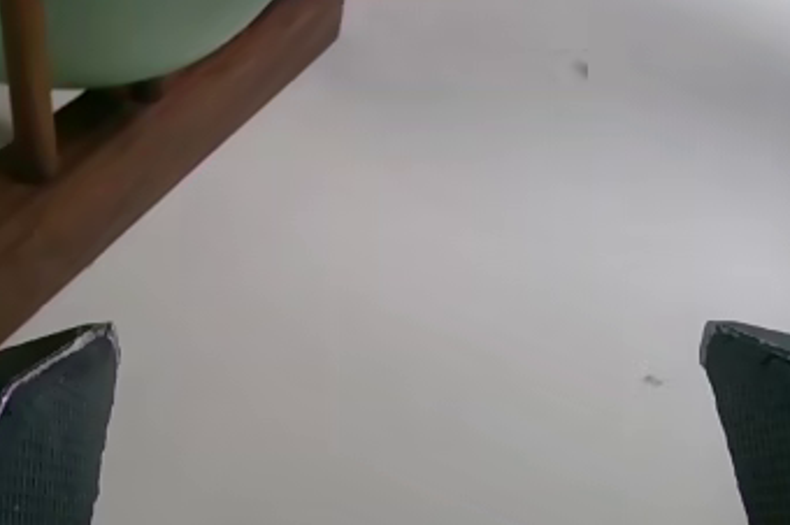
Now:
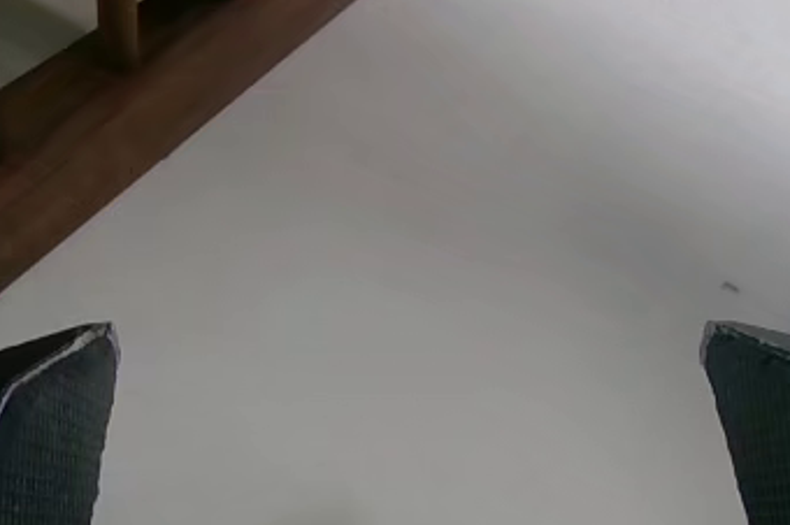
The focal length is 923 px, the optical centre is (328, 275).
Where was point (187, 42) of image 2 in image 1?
[107, 150]
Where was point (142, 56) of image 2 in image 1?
[62, 166]
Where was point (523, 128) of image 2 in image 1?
[449, 221]
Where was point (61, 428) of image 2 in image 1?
on the gripper
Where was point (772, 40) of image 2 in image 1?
[692, 118]
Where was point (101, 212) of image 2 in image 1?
[20, 330]
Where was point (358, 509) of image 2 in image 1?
out of view
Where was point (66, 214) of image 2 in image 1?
out of view
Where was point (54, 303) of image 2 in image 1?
out of view
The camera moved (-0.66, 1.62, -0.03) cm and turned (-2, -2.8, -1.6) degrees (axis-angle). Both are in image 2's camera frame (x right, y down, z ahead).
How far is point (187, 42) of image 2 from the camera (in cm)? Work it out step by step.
Match in image 1: (107, 150)
Lens distortion: small
With the camera's turn undone = (107, 150) rotated by (2, 2.8, 1.6) degrees = (157, 113)
Parallax in y = 113 − 42 = 71 px
Pixels from centre = 113 − 275 = -162 px
Depth = (focal length × move down − pixels from centre × move ahead) / parallax = (923 × 1.62 − (-162) × (-0.03)) / 71 = (1495.26 − 4.86) / 71 = 1490.4 / 71 = 21.0 cm
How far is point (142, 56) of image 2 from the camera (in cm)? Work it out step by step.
Match in image 1: (62, 166)
Lens distortion: small
With the camera's turn undone = (62, 166) rotated by (2, 2.8, 1.6) degrees = (113, 128)
Parallax in y = 128 − 56 = 72 px
Pixels from centre = 128 − 275 = -147 px
Depth = (focal length × move down − pixels from centre × move ahead) / parallax = (923 × 1.62 − (-147) × (-0.03)) / 72 = (1495.26 − 4.41) / 72 = 1490.85 / 72 = 20.7 cm
